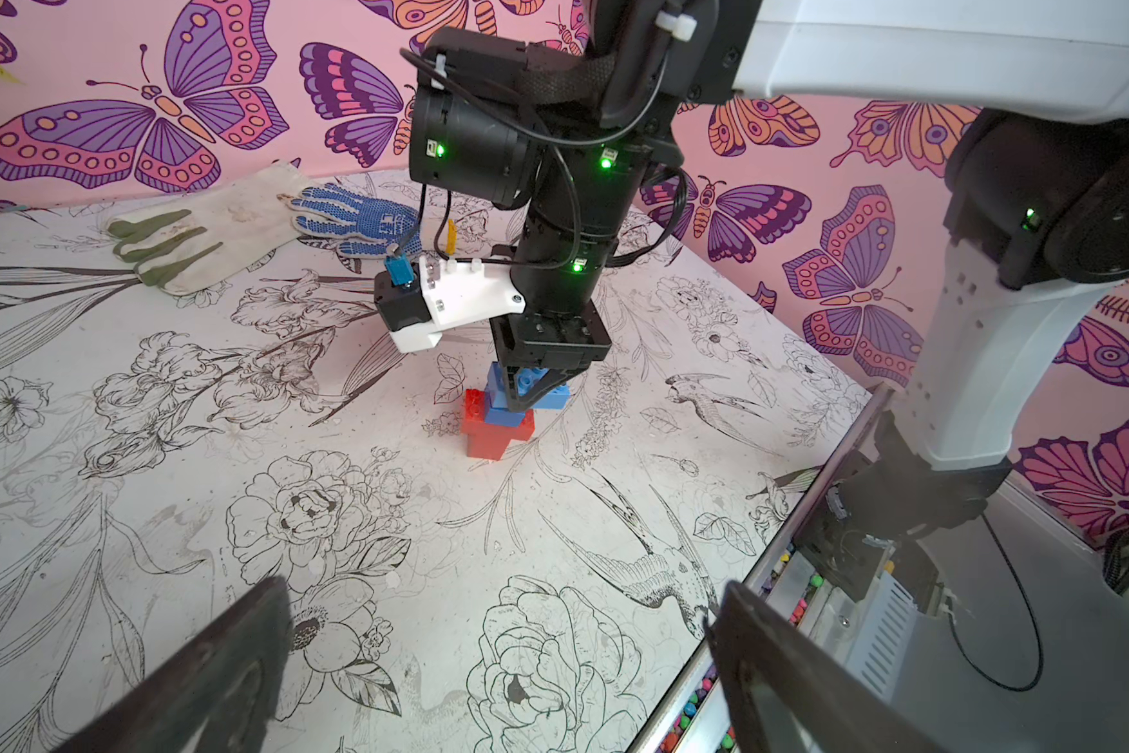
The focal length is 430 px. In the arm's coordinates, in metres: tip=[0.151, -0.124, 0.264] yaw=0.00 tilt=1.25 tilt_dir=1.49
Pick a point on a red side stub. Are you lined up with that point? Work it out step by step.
Red side stub: pixel (474, 405)
Where the gripper would land if lowered vertically: (406, 737)
Offset right in the picture ≈ 0.021 m
Offset up in the picture ≈ 0.207 m
Picture right, in the arm's axes = (cos(yaw), sin(yaw)) = (cos(0.00), sin(0.00)) = (1.000, 0.000)
Picture up, in the arm's axes = (-sin(yaw), cos(yaw)) = (0.000, 1.000)
Move = offset right · picture right + offset up · picture up = 0.021 · (1.000, 0.000) + 0.207 · (0.000, 1.000) = (0.021, 0.207) m
New position = tip + move = (0.151, -0.124) + (0.021, 0.207) = (0.172, 0.083) m
Distance to move = √(0.021² + 0.207²) = 0.208 m
Lined up (within 0.02 m)? 0.208 ≥ 0.02, so no
